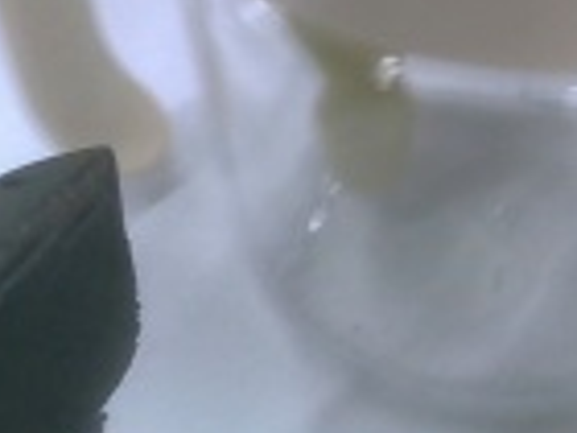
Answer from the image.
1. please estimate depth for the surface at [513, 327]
14.5 cm
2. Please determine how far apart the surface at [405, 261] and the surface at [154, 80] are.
6.9 cm
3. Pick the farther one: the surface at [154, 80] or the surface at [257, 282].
the surface at [154, 80]
